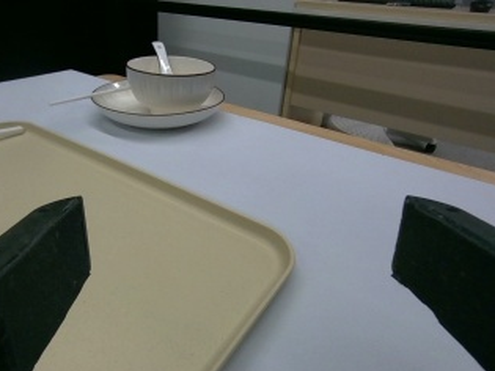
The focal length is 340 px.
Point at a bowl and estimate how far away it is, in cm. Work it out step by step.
Position in the image: (176, 91)
Endpoints: (128, 82), (213, 85)
Apparent size = √((213 - 128)² + (85 - 82)²) = 85 px
Actual size ≈ 10.4 cm
Depth = focal length × actual size / apparent size = 340 × 10.4 / 85 = 41.6 cm
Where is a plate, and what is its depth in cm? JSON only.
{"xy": [178, 120], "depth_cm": 40.7}
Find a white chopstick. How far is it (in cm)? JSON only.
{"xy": [5, 132], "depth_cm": 38.4}
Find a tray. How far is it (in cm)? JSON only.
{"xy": [192, 264], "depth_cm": 23.0}
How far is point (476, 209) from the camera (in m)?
0.309
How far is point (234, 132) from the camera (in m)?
0.441
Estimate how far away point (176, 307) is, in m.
0.200
